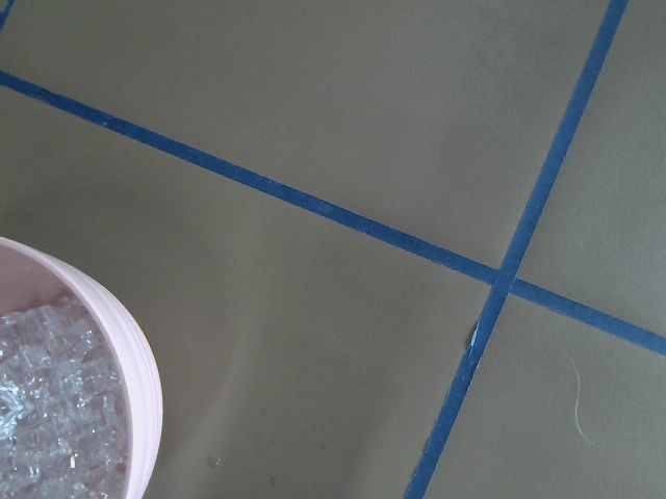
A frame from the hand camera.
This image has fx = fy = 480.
- z offset the spot at (130, 162) from the spot at (543, 429): 0.043 m.
- the spot at (381, 28) depth from viewpoint: 0.318 m.
- the spot at (168, 85) ↔ the spot at (130, 162) distance: 0.059 m.
- sensor-to-spot at (223, 388) distance: 0.311 m.
- depth to the spot at (288, 333): 0.309 m.
- depth to the spot at (168, 85): 0.332 m.
- the spot at (151, 70) camera distance: 0.335 m.
